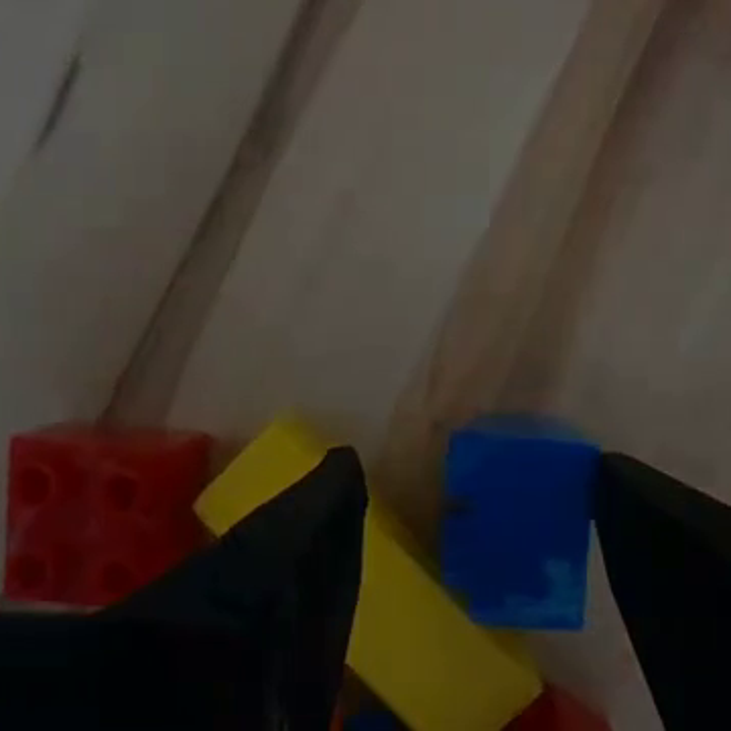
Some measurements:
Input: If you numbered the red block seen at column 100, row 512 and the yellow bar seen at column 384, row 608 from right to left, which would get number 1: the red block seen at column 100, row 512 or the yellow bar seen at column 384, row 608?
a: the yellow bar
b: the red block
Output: a
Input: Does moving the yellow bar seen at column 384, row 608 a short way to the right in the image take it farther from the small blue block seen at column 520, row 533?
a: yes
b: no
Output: b
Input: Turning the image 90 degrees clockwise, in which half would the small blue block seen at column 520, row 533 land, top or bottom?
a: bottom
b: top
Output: a
